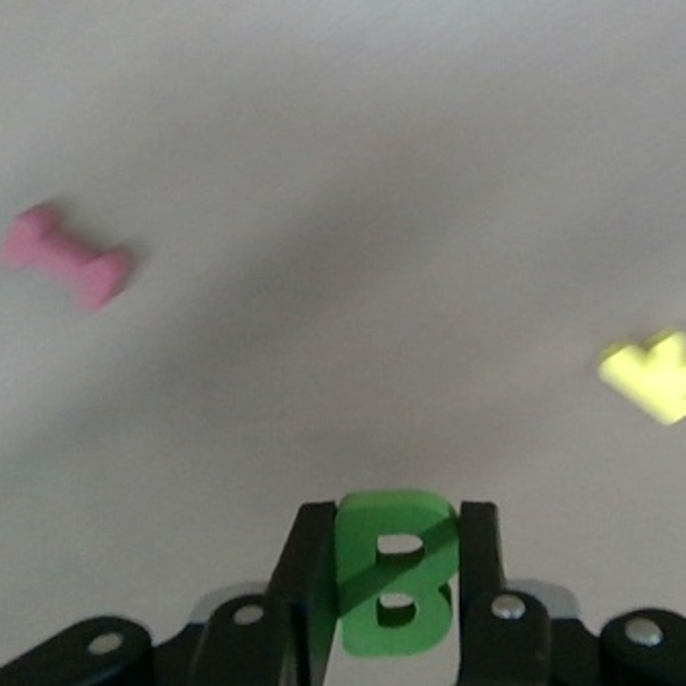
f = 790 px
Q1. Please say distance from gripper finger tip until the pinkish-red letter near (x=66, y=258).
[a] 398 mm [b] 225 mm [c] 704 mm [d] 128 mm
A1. [d]

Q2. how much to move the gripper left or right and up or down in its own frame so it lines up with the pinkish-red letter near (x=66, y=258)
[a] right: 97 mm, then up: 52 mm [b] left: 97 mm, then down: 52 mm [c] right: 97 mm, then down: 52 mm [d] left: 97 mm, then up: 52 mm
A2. [d]

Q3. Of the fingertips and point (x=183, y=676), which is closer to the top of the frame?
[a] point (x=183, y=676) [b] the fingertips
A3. [b]

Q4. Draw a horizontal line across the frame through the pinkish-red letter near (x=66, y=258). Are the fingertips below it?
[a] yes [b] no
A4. [a]

